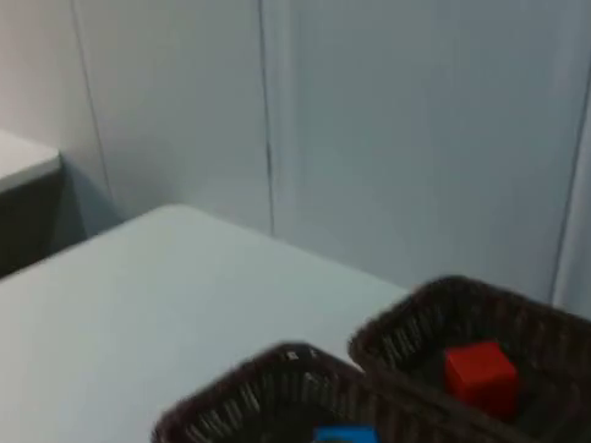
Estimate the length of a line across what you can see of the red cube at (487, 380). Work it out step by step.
True span ≈ 6.3 cm
Edges: (446, 380), (518, 380)
Apparent span = 518 - 446 = 72 px
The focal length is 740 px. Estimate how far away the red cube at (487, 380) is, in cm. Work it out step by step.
Depth = focal length × true span / apparent span = 740 × 6.3 / 72 = 64.8 cm
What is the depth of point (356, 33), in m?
0.810
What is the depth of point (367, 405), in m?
0.679
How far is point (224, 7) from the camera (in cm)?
92.3
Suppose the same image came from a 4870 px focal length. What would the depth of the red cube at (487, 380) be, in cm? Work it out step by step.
Depth = focal length × true span / apparent span = 4870 × 6.3 / 72 = 426.1 cm
